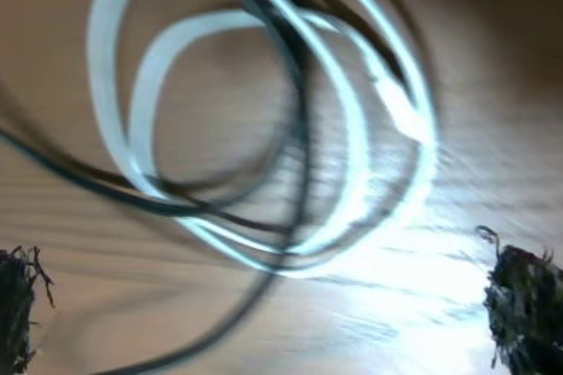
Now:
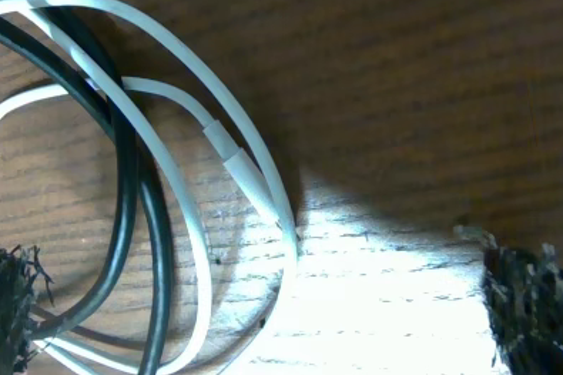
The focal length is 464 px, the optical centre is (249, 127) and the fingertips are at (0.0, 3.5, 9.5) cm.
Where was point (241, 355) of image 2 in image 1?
[361, 241]
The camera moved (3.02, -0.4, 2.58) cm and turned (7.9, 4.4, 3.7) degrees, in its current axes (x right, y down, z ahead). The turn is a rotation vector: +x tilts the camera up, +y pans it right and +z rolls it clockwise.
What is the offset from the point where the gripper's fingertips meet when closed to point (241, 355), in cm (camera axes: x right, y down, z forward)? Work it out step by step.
Same point in image 1: (361, 241)
Lens distortion: small
Corrected for the turn = (361, 241) rotated by (-7.9, -4.4, -3.7) degrees = (337, 302)
Shift in x = 337 − 241 = 96 px
Pixels from centre = 337 − 249 = 88 px
Depth = (focal length × move right − pixels from centre × move ahead) ÷ shift = (464 × 3.02 − 88 × 2.58) ÷ 96 = (1401.28 − 227.04) ÷ 96 = 1174.24 ÷ 96 = 12.2 cm
Right of the camera = (x − centre x) × depth ÷ focal length = (241 − 249) × 12.2 ÷ 464 = -0.2 cm
Down from the camera = (y − centre y) × depth ÷ focal length = (355 − 127) × 12.2 ÷ 464 = 6.0 cm
From the fingertips = (right, down, depth) − fingertips = (-0.2, 6.0, 12.2) − (0.0, 3.5, 9.5) = (-0.2, 2.5, 2.7) cm
Is that point where the fingertips would close? no
